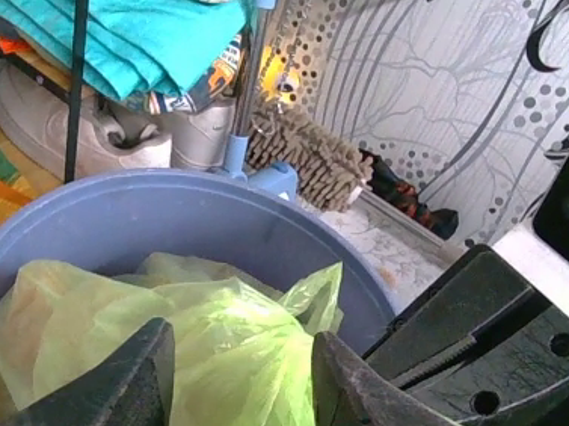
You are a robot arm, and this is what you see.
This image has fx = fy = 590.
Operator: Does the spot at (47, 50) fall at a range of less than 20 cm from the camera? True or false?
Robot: False
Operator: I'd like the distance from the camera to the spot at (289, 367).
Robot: 15.6 cm
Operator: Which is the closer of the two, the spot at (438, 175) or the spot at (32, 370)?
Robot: The spot at (32, 370)
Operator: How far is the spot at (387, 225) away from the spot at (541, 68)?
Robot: 27.8 cm
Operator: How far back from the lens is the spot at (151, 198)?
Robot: 36.7 cm
